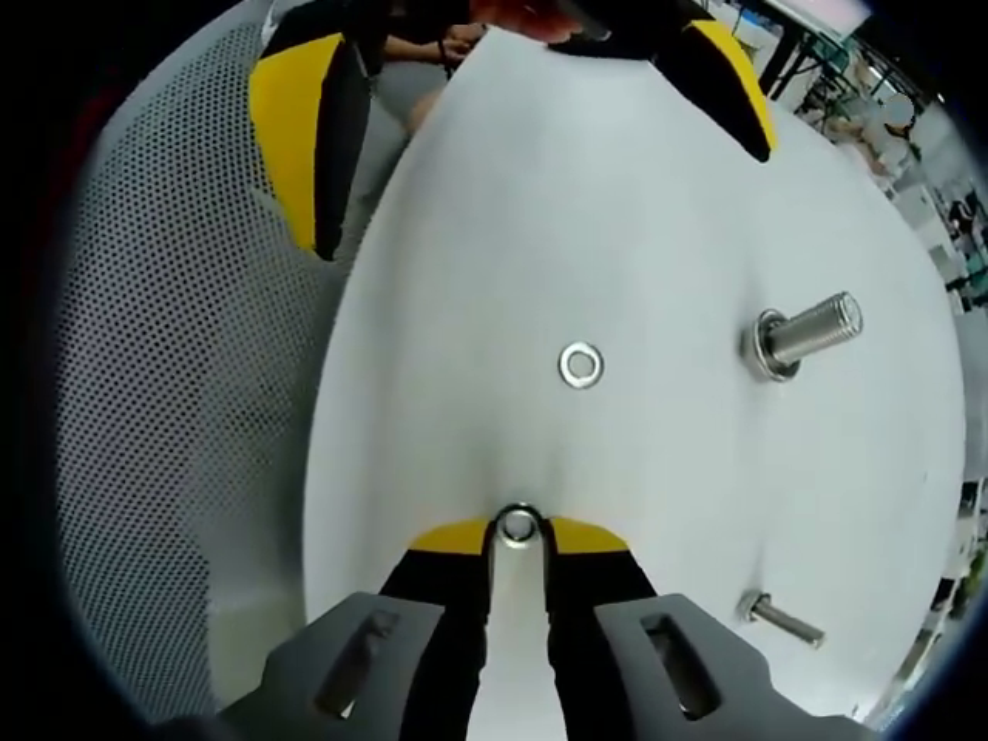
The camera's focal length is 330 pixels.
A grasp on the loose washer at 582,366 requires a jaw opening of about 2.0 cm.
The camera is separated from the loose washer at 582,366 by 13.5 cm.
